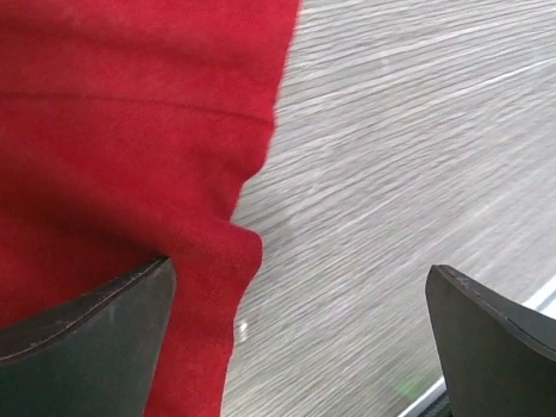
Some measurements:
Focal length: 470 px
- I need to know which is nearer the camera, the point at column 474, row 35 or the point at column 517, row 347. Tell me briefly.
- It looks like the point at column 517, row 347 is nearer.
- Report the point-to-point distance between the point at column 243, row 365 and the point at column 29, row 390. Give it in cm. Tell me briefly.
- Around 10.9 cm.
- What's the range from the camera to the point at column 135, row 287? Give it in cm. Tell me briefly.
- I'd say 12.3 cm.
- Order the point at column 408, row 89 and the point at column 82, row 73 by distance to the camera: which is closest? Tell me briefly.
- Closer: the point at column 82, row 73
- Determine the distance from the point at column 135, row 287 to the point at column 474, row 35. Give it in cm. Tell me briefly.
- The distance is about 20.5 cm.
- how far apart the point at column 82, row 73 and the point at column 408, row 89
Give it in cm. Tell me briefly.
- Somewhere around 13.9 cm.
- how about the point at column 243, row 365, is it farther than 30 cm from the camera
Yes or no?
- No
